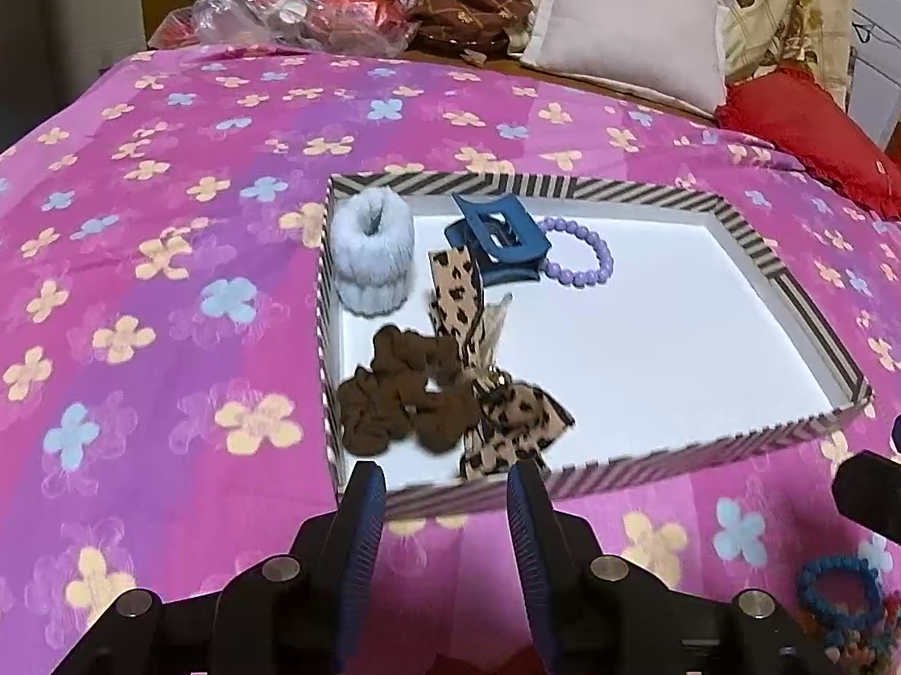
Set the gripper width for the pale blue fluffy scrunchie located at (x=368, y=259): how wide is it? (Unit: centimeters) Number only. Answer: 4.5
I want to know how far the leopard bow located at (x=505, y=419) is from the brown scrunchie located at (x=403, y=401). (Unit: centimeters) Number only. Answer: 4.2
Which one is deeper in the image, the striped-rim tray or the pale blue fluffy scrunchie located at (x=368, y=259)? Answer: striped-rim tray
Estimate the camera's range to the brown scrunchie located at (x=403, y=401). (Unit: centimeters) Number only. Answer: 20.2
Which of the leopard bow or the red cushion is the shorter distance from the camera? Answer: leopard bow
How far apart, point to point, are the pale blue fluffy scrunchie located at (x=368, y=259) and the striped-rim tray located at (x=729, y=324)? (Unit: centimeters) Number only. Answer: 25.3
